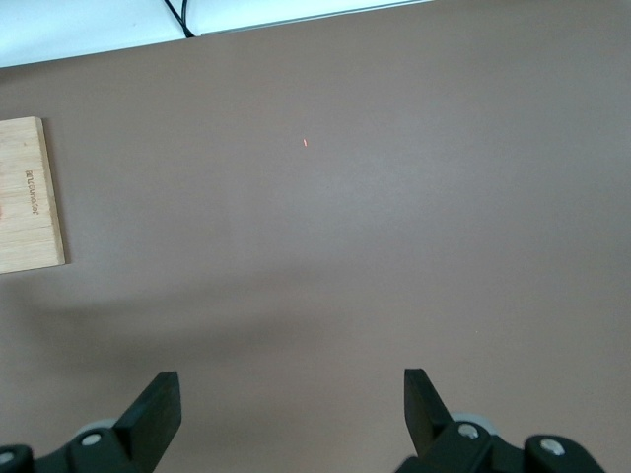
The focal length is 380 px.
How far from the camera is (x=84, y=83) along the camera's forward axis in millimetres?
607

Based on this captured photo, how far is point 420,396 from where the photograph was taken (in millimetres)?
125

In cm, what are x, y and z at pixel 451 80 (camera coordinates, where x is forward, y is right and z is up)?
(60.2, 21.1, 25.1)

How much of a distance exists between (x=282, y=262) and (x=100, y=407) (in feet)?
1.275

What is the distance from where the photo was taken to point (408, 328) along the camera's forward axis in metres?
0.618

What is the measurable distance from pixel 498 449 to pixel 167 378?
0.364 feet

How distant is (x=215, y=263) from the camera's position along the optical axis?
24.25 inches

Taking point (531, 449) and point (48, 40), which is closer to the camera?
point (531, 449)

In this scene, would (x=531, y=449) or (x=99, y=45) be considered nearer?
(x=531, y=449)

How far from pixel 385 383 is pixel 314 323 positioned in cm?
15.3

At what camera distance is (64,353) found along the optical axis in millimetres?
623

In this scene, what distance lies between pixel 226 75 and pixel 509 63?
450 mm

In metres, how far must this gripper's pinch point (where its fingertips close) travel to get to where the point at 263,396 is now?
0.508

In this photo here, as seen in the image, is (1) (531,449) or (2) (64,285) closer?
(1) (531,449)

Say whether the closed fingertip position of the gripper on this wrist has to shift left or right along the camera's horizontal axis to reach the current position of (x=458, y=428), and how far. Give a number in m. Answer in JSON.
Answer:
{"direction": "right", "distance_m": 0.050}

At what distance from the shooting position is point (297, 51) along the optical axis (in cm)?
60.2

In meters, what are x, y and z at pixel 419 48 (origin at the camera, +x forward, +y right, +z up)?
(0.601, 0.161, 0.300)

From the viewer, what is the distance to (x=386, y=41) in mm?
601

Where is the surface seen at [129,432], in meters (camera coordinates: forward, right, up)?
(0.113, -0.056, -0.058)

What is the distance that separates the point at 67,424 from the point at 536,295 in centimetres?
80.1

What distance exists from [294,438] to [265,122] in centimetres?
51.6

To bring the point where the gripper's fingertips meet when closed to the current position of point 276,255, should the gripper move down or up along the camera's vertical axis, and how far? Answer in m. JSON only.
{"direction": "up", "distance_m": 0.031}

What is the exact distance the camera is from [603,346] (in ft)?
2.023

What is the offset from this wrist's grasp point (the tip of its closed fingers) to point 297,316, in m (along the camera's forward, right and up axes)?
(0.455, -0.023, -0.068)

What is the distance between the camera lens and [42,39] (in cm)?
59.5
